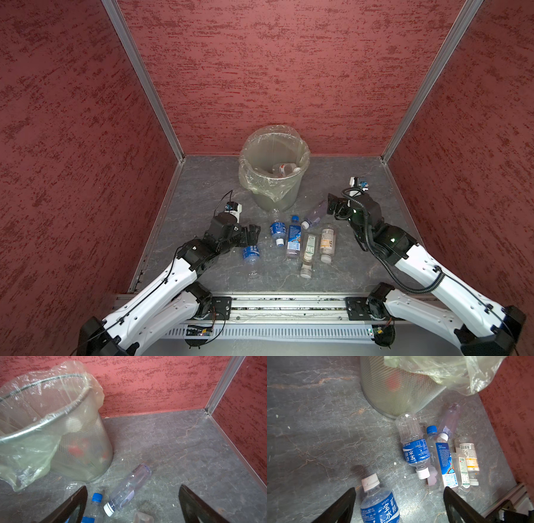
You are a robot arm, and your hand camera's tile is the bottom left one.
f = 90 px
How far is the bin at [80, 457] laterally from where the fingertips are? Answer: 141 millimetres to the left
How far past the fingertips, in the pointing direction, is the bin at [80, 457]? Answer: 152 millimetres
